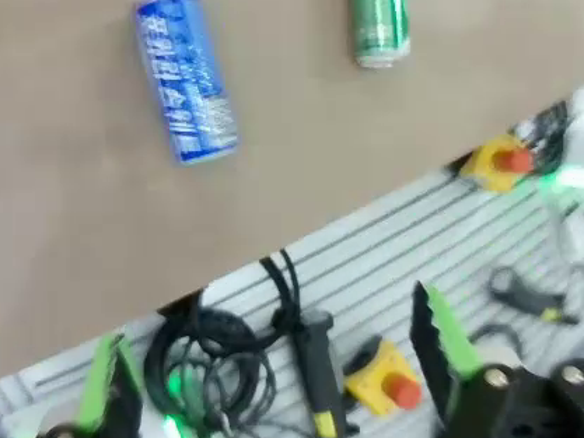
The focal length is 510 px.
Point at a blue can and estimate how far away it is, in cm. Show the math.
Pixel: (172, 35)
Opposite edges: (153, 85), (218, 66)
Size in the image = sqrt((218 - 153)^2 + (85 - 66)^2) = 68 px
Physical size: about 5.1 cm
Depth = focal length * physical size / size in the image = 510 * 5.1 / 68 = 38.2 cm
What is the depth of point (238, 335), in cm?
57.9
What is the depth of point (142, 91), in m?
0.413
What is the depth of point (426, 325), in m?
0.121
